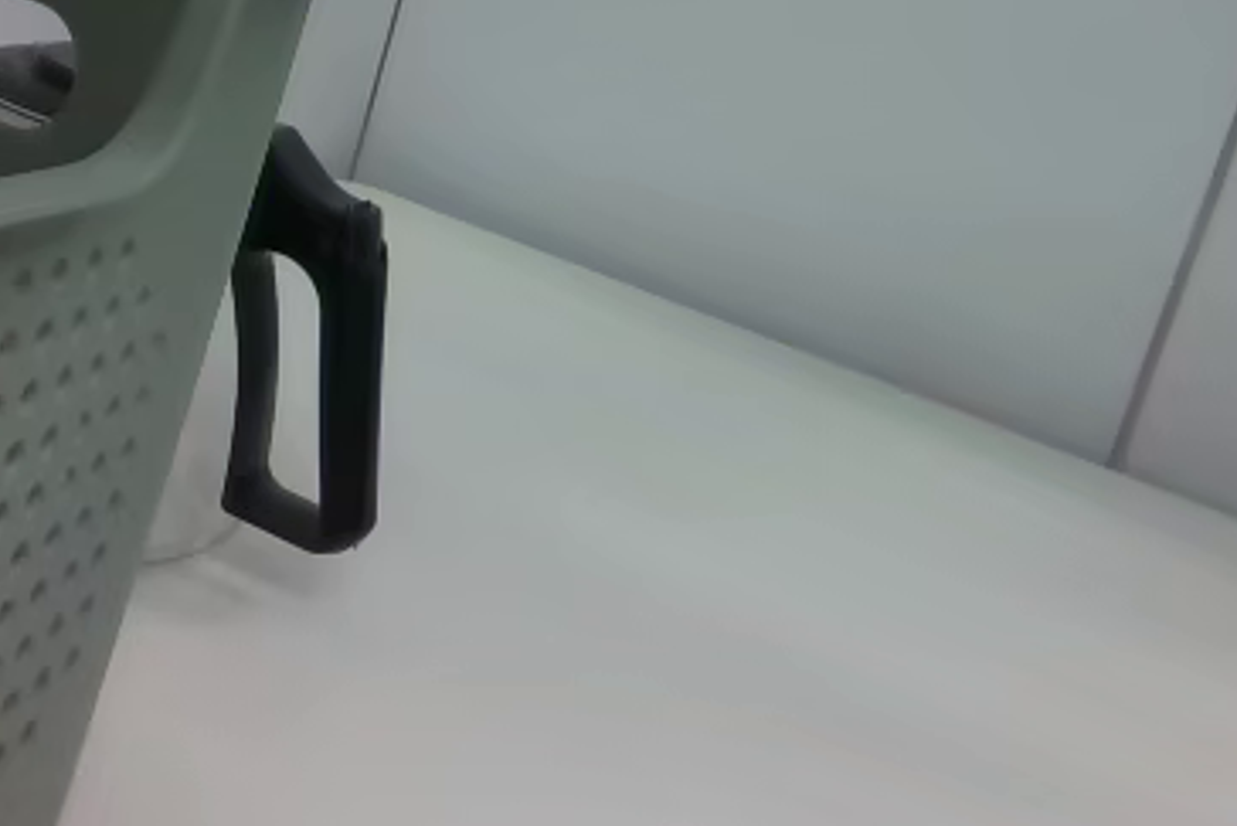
Determine the length of the black handle at pixel (307, 222). I need it in meters.
About 0.100 m.

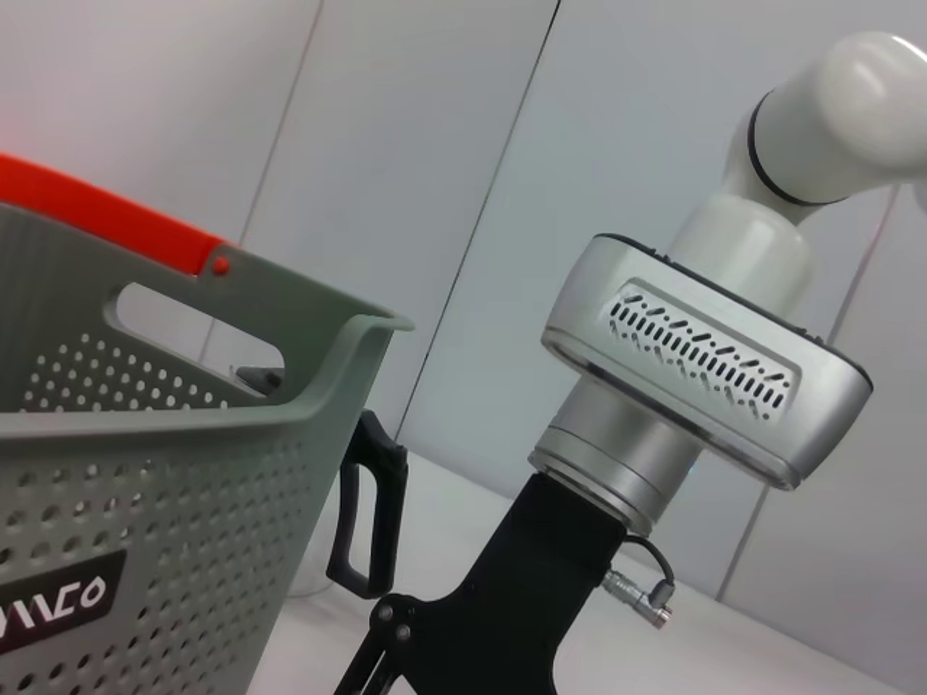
Determine the length of the black looped handle at pixel (371, 449). I need it in meters.
About 0.102 m.

